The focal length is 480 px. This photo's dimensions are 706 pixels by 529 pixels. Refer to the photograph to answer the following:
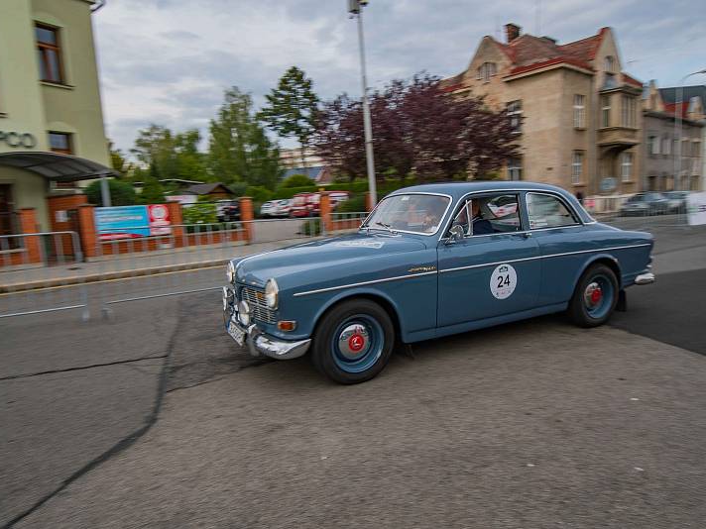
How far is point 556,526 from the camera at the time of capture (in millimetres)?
2402

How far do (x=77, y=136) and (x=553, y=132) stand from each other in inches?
1046

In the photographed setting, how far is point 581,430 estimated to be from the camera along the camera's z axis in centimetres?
333

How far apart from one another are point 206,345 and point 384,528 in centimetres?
384

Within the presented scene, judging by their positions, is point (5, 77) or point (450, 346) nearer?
point (450, 346)

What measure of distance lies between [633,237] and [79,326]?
305 inches

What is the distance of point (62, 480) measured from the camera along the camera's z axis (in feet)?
9.94

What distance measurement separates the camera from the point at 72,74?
60.1 feet

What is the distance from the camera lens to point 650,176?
3876cm

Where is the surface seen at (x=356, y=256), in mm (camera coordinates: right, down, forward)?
(32, -78, 4379)

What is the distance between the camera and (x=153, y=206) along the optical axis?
15.3 metres

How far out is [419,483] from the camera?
2.81m

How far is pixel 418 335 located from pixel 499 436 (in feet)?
4.68

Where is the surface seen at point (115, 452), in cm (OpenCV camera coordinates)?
(-166, 131, 335)

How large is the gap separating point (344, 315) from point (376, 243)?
899mm

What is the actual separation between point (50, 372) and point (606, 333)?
244 inches

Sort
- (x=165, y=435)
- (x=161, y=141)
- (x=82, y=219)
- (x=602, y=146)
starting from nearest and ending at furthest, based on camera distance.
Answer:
(x=165, y=435)
(x=82, y=219)
(x=602, y=146)
(x=161, y=141)

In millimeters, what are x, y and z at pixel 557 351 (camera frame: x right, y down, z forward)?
(2148, 910, 4982)

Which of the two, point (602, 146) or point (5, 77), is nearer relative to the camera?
point (5, 77)

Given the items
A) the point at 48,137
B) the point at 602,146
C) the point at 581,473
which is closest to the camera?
the point at 581,473

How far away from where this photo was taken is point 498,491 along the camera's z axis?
8.84 ft

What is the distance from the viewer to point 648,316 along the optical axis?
6117mm

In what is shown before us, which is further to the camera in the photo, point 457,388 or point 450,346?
point 450,346
